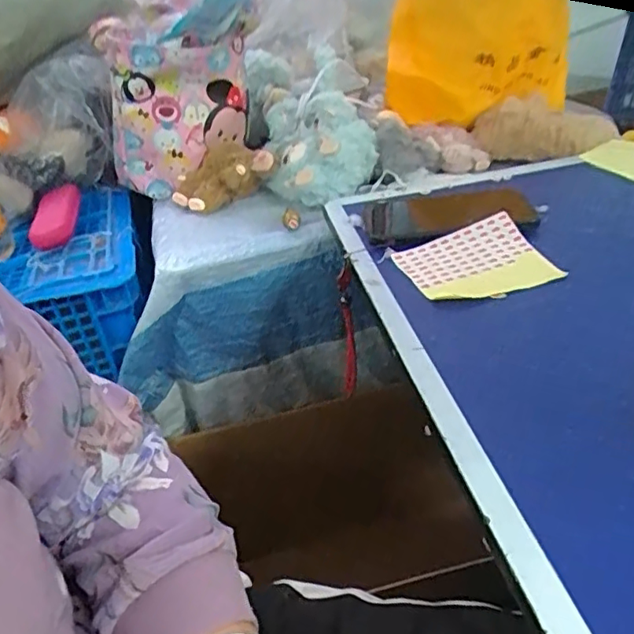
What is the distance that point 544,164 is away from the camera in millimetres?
688

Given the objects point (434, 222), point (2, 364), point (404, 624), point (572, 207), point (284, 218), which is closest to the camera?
point (2, 364)

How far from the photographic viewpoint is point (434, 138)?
2.355ft

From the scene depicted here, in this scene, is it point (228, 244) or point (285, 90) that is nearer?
point (228, 244)

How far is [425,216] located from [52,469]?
0.567 meters

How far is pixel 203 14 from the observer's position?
26.15 inches

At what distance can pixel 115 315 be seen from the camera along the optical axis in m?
0.650

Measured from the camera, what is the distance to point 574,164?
0.682 metres

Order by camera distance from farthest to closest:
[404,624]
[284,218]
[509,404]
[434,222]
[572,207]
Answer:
[434,222] > [284,218] > [572,207] > [509,404] > [404,624]

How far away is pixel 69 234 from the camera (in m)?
0.700

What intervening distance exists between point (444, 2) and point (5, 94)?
611mm

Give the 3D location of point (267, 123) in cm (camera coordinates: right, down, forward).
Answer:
(-7.0, -27.5, 82.3)

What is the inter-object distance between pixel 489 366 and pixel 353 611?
226mm

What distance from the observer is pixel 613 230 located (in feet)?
1.751

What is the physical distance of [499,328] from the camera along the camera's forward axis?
1.566 feet

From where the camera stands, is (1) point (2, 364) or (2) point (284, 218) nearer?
(1) point (2, 364)

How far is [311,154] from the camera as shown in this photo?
70.6 centimetres

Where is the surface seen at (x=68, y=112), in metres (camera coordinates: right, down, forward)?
(-0.334, -0.275, 0.779)

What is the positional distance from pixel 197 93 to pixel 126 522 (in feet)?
1.819

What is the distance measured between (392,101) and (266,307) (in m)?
0.406

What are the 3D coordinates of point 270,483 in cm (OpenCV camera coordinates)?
(-8.0, 28.5, 99.0)

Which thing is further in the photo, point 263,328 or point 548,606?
point 263,328

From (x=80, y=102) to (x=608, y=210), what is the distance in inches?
25.79
